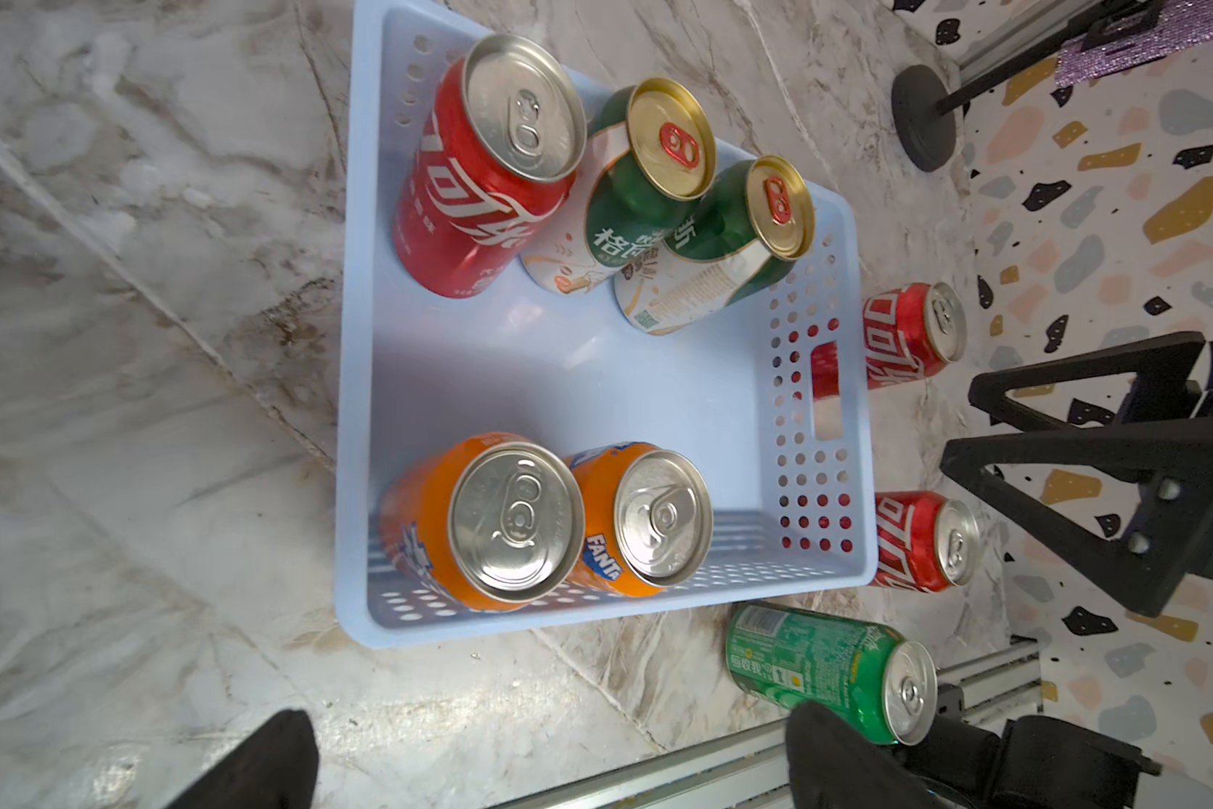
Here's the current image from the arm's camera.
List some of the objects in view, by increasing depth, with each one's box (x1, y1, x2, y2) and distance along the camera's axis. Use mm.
orange soda can: [379, 433, 585, 611]; 170 mm
red soda can: [393, 34, 587, 298]; 183 mm
orange soda can: [565, 442, 713, 597]; 200 mm
green soda can: [521, 78, 716, 294]; 217 mm
green soda can: [614, 156, 815, 335]; 246 mm
green soda can: [727, 604, 937, 745]; 275 mm
red soda can: [811, 282, 967, 399]; 326 mm
light blue plastic basket: [335, 0, 877, 648]; 390 mm

